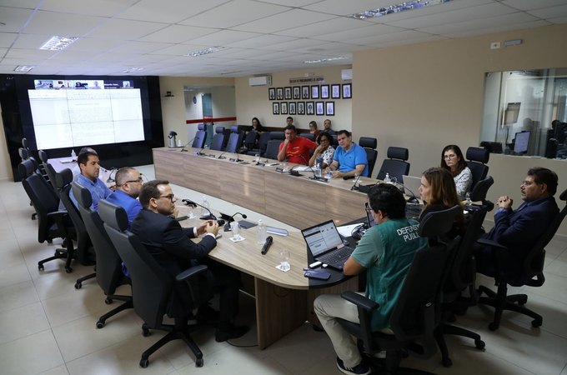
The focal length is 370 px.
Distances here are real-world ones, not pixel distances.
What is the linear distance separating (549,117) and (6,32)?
6539 mm

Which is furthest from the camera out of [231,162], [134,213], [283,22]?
[231,162]

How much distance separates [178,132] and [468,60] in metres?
8.56

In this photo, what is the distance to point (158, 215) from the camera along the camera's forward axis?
238cm

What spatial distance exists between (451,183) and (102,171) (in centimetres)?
472

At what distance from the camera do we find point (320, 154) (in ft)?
18.9

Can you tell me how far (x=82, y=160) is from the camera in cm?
361

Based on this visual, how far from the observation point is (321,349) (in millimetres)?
2584

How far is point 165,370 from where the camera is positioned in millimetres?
2438

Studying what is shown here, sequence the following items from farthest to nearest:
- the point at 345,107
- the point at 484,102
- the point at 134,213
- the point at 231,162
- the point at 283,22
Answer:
the point at 345,107 → the point at 231,162 → the point at 484,102 → the point at 283,22 → the point at 134,213

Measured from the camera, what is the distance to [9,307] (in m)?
3.27

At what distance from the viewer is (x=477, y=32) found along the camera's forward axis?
485 centimetres

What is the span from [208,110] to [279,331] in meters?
12.5

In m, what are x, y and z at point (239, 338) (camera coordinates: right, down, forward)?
(-0.32, 1.12, 2.72)

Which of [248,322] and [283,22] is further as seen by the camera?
[283,22]

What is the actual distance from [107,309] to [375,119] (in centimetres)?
508

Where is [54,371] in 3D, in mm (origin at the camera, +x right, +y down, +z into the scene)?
(-1526, 1226, 2461)

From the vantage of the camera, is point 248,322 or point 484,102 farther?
point 484,102

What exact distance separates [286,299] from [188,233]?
3.03 feet

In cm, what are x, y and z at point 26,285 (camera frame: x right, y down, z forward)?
(-257, 98, 369)

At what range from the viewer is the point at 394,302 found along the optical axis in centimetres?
189

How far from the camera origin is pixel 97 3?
2959 mm

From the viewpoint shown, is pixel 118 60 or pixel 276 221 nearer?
pixel 276 221
